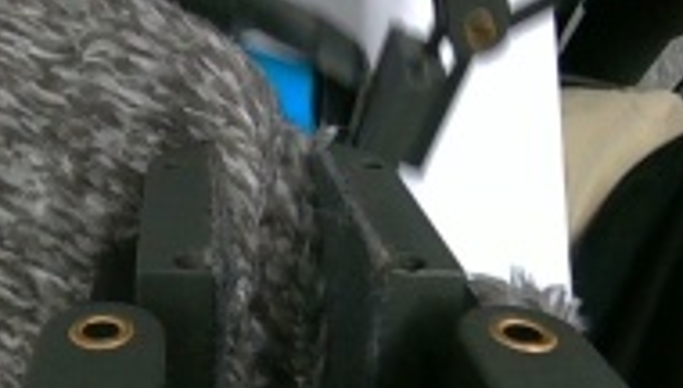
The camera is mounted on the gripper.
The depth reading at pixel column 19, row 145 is 0.09 metres.
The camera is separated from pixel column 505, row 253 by 0.17 metres.
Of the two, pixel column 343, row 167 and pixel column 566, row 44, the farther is pixel column 566, row 44.
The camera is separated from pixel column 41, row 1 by 0.10 metres.
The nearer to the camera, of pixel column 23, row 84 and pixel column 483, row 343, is pixel column 483, row 343.
